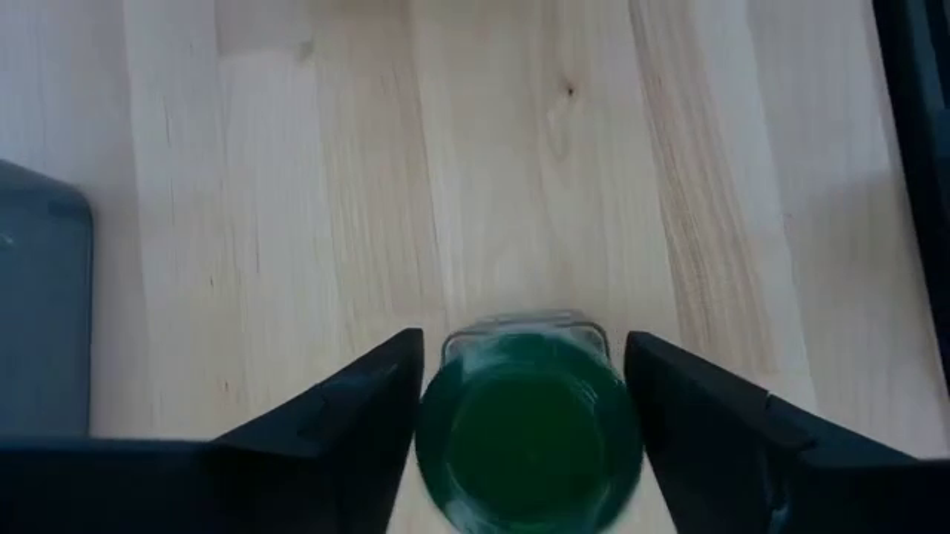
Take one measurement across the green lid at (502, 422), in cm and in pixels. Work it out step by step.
True size ≈ 3.8 cm
Edge pixels: (419, 422), (639, 422)
Apparent size = 639 - 419 = 220 px
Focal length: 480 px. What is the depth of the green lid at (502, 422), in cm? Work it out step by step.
Depth = focal length * true size / apparent size = 480 * 3.8 / 220 = 8.3 cm
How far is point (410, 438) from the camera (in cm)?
8.8
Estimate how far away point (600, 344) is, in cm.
19.6
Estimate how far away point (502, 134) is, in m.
0.21
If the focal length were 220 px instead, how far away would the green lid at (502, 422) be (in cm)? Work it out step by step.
Depth = focal length * true size / apparent size = 220 * 3.8 / 220 = 3.8 cm
